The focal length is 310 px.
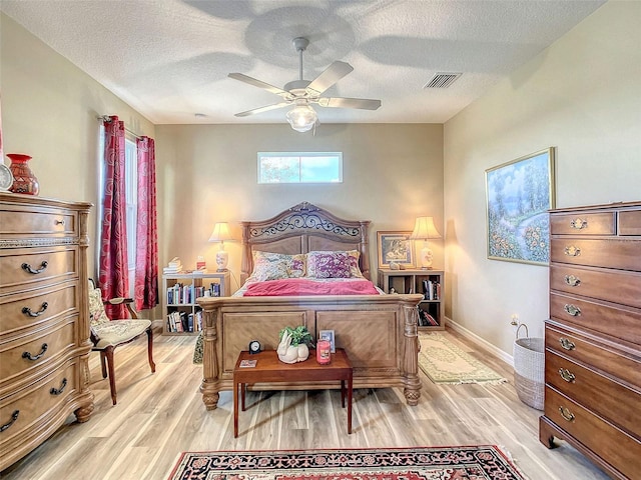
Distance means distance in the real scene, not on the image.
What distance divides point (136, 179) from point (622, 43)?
4891 millimetres

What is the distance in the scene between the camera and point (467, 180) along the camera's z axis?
4.00 m

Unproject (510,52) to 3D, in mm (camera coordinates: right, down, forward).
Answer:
(1670, -1652, 2729)

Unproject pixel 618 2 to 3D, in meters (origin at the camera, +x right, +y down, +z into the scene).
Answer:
(1.97, -1.57, 2.05)

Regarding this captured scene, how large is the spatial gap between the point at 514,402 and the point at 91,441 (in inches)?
120

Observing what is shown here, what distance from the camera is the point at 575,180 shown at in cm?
242

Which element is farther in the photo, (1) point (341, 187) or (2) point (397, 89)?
(1) point (341, 187)

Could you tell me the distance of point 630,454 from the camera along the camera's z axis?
146 centimetres

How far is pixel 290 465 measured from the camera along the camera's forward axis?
1.80m

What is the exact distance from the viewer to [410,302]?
7.81ft

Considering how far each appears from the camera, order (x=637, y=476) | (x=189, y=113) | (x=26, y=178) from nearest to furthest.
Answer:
(x=637, y=476)
(x=26, y=178)
(x=189, y=113)

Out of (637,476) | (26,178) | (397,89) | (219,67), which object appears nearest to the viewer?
(637,476)

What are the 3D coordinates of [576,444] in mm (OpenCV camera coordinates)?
(1414, 1131, 1713)

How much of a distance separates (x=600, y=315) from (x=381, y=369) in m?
1.43

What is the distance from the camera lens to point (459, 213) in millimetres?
4250

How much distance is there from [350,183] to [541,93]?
2.45 m

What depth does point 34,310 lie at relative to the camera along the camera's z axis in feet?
5.98

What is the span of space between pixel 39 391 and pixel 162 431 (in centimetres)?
77

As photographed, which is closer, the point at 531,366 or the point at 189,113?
the point at 531,366

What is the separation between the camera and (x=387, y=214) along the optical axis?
4660mm

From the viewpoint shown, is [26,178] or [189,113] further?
[189,113]

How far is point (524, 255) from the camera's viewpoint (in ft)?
9.68

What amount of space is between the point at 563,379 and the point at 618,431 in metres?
0.33
